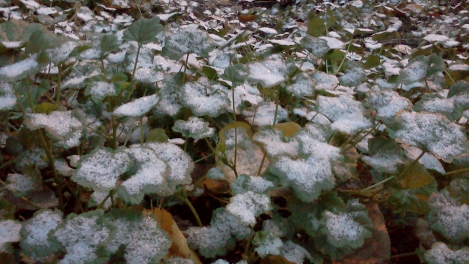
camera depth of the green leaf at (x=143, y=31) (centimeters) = 44.0
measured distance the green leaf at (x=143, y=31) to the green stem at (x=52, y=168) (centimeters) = 14.6
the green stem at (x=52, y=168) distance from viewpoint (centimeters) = 38.7
